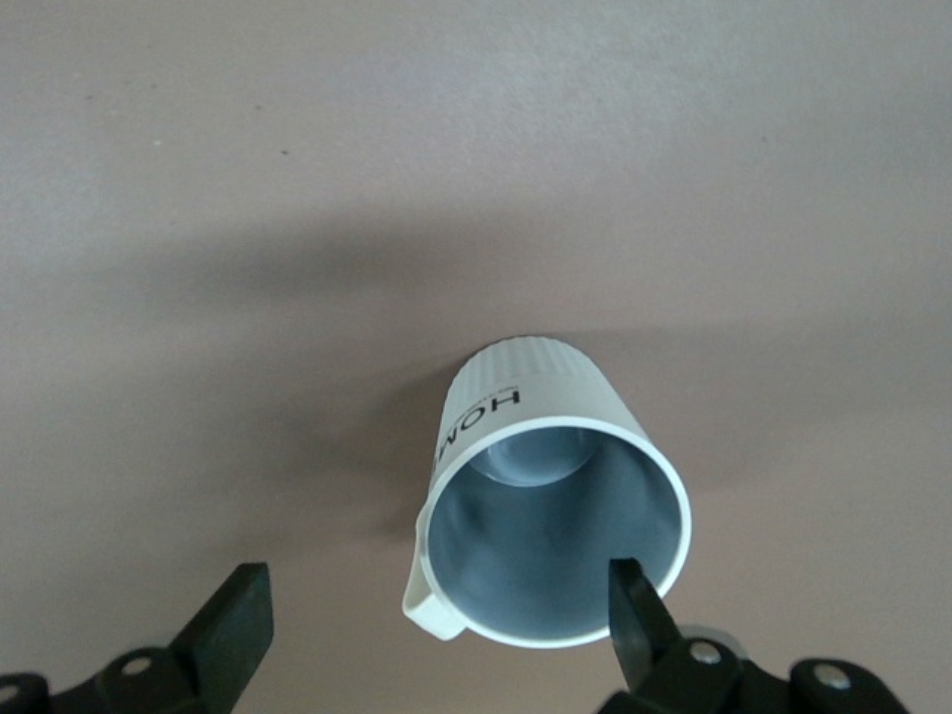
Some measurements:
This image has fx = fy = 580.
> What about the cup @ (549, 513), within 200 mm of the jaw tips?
Yep
